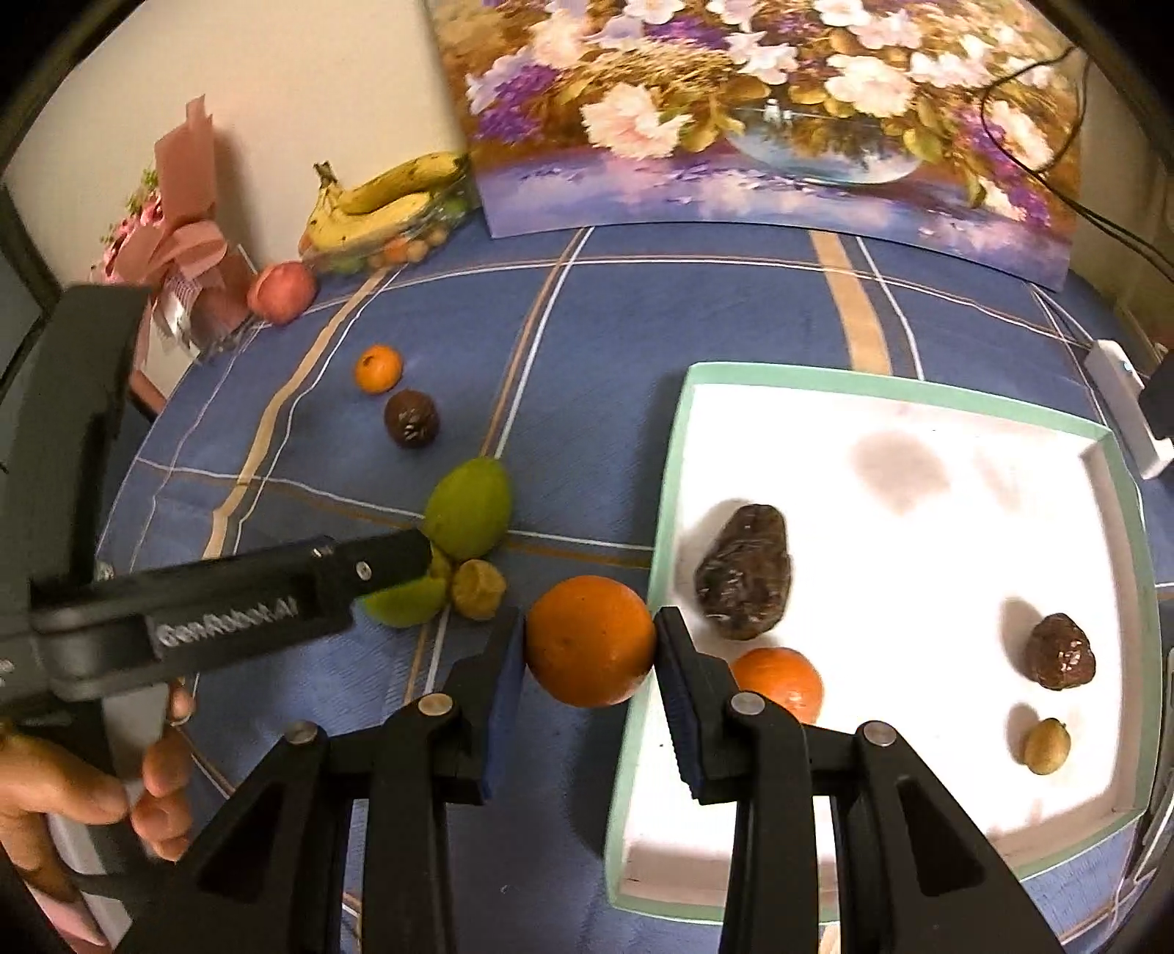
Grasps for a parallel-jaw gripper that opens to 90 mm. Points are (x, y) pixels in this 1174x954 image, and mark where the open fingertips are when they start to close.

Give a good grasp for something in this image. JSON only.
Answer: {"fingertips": [[726, 497], [747, 665]]}

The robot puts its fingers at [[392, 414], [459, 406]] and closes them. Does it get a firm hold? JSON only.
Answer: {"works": true}

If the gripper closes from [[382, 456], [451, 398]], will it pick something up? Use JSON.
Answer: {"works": true}

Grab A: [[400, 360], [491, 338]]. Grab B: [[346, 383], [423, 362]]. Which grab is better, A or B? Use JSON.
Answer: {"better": "B", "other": "finger_hits_object"}

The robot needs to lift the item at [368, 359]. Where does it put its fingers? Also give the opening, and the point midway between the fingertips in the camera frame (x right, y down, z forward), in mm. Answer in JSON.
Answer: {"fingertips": [[351, 401], [413, 350]], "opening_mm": 57, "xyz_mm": [-143, -91, 286]}

